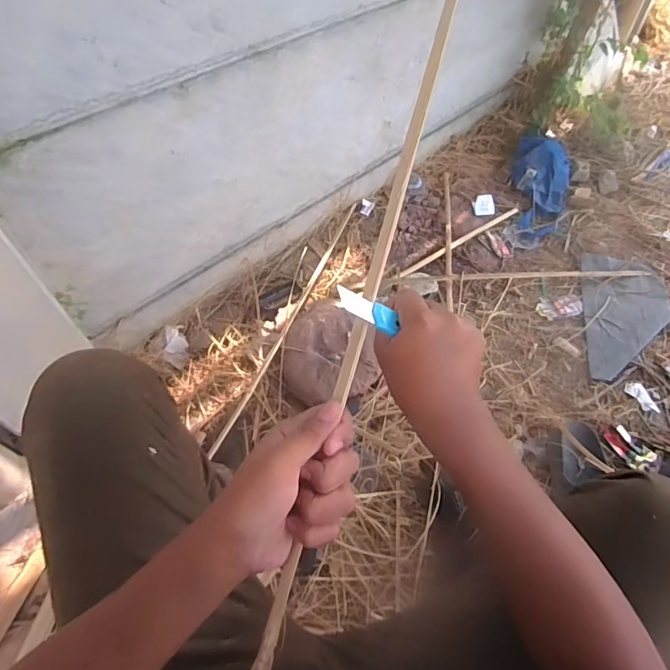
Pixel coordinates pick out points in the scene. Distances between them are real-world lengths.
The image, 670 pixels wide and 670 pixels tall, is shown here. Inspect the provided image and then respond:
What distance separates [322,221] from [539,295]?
0.60m

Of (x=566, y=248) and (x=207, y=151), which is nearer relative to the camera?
(x=207, y=151)

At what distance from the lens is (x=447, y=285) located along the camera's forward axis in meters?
1.14

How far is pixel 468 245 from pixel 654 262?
0.48 metres

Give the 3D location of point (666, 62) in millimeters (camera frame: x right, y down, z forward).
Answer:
(1339, -1099, 1643)

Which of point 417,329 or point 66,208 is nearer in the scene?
point 417,329

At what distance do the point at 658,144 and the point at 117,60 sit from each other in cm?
159.0

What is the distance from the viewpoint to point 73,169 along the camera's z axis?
0.75m

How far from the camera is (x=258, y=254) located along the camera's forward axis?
45.28 inches

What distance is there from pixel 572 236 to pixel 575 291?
19.3 cm

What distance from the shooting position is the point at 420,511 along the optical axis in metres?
0.85

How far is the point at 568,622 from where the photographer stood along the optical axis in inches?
12.92

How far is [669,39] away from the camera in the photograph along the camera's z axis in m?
1.72

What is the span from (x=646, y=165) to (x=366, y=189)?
908 mm

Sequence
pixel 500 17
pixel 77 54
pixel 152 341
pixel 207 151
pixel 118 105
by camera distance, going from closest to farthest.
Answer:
pixel 77 54 → pixel 118 105 → pixel 207 151 → pixel 152 341 → pixel 500 17

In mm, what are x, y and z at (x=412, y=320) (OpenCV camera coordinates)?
(64, -13, 369)

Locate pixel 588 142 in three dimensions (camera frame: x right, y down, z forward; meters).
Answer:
(0.853, -0.651, 1.420)

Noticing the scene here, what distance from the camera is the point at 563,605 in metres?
0.33

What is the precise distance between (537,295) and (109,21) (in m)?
1.02

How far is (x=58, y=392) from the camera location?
1.630ft

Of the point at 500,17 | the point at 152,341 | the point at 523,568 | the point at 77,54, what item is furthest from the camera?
the point at 500,17

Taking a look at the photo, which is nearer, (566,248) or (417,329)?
(417,329)

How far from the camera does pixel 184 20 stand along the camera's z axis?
27.04 inches
